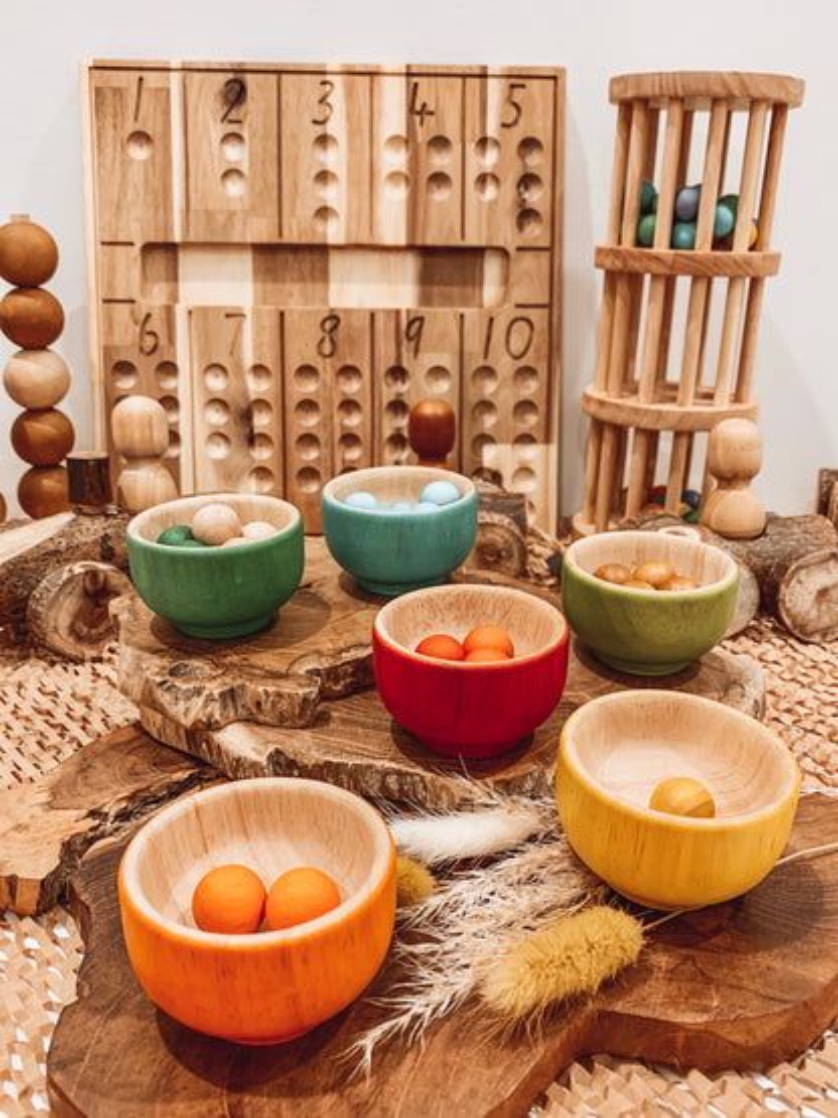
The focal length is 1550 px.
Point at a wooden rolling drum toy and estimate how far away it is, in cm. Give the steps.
Pixel: (671, 258)
Endpoints: (627, 516), (720, 73)
Apparent size = √((720 − 627)² + (516 − 73)²) = 453 px
Actual size ≈ 24.6 cm
Depth = focal length × actual size ÷ apparent size = 1550 × 24.6 ÷ 453 = 84.2 cm
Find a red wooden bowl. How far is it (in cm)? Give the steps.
Pixel: (470, 685)
Endpoints: (373, 665), (567, 671)
Apparent size = √((567 − 373)² + (671 − 665)²) = 194 px
Actual size ≈ 7.4 cm
Depth = focal length × actual size ÷ apparent size = 1550 × 7.4 ÷ 194 = 59.1 cm
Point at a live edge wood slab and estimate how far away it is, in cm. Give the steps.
Pixel: (341, 706)
Endpoints: (123, 681), (758, 712)
Apparent size = √((758 − 123)² + (712 − 681)²) = 636 px
Actual size ≈ 26.2 cm
Depth = focal length × actual size ÷ apparent size = 1550 × 26.2 ÷ 636 = 63.9 cm
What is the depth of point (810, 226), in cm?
94.1
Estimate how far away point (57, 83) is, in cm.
90.5
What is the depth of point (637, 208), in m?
0.832
